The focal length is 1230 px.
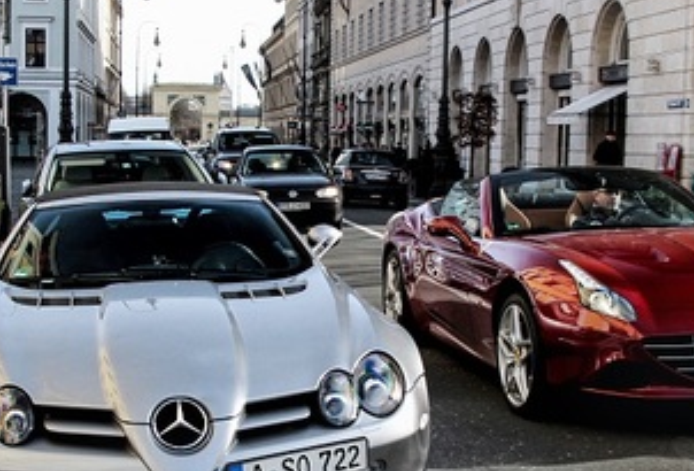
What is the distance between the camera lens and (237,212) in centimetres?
610

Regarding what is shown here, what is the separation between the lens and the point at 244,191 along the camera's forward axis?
6.40 m

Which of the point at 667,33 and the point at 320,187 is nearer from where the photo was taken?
the point at 320,187

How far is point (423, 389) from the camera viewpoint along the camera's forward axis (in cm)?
463

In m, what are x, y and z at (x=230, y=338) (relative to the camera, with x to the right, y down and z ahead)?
(-0.42, 0.37, 4.39)

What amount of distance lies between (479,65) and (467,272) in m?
38.4

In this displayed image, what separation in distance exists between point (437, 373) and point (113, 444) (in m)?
4.78

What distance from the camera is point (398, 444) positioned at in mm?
4267

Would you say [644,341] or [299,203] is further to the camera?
[299,203]

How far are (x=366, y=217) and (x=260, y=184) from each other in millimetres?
8244

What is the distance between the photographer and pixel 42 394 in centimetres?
405

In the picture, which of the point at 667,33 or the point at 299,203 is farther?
the point at 667,33

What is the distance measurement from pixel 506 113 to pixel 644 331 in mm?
36330

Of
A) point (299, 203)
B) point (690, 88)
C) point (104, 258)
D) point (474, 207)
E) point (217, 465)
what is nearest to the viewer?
point (217, 465)

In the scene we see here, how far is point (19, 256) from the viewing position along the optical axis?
5.61 m

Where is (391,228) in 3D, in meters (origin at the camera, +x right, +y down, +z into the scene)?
(0.39, -0.06, 10.74)

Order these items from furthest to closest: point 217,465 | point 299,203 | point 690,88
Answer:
1. point 690,88
2. point 299,203
3. point 217,465

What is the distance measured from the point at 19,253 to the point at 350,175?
1043 inches

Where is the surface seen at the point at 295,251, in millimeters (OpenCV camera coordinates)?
(-246, 78, 5852)

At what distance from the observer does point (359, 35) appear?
243 feet

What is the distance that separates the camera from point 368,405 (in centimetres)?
430

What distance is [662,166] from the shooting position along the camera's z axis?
2856 cm

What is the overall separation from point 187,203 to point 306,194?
15.7 m
